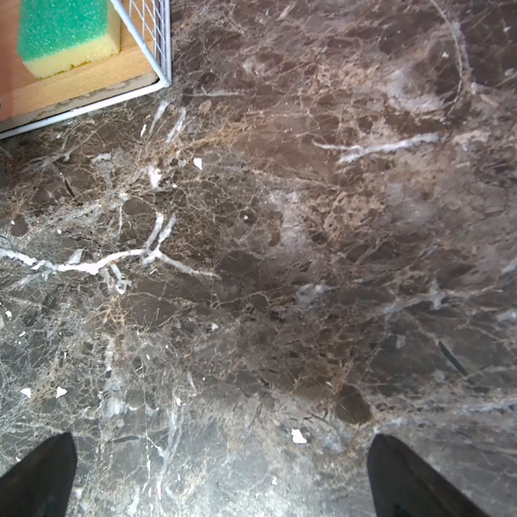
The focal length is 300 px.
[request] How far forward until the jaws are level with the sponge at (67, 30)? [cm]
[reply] 18.4
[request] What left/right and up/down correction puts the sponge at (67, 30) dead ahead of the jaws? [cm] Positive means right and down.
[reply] (-9.5, -13.4)
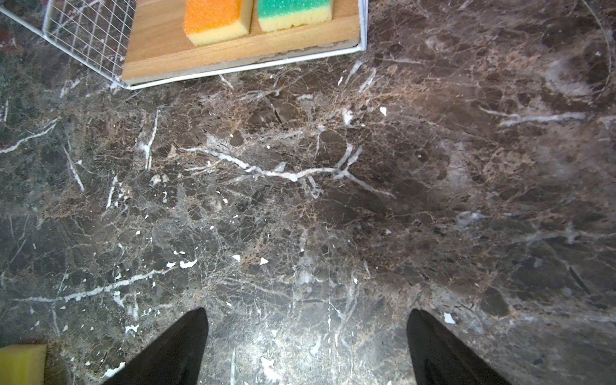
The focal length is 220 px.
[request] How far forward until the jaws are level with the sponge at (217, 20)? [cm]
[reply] 20.3
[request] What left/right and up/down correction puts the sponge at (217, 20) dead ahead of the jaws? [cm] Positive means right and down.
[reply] (-8.4, -13.9)
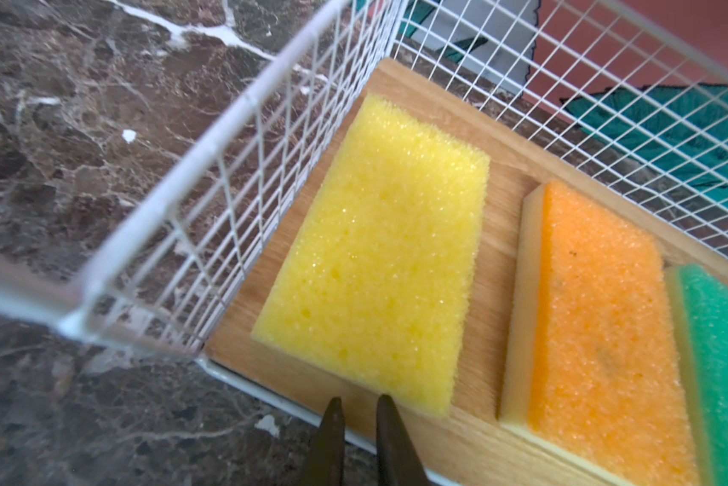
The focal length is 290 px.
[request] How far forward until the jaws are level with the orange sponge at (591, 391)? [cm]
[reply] 1.3
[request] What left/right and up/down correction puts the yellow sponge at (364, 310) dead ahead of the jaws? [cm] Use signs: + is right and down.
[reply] (+0.4, -2.0)
